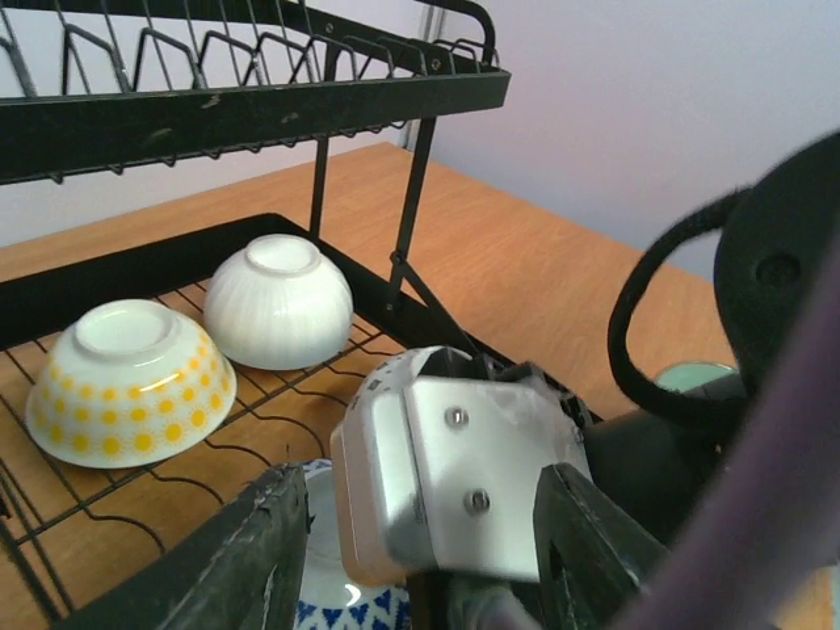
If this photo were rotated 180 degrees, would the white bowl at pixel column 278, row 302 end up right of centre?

yes

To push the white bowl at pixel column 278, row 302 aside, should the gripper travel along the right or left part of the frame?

left

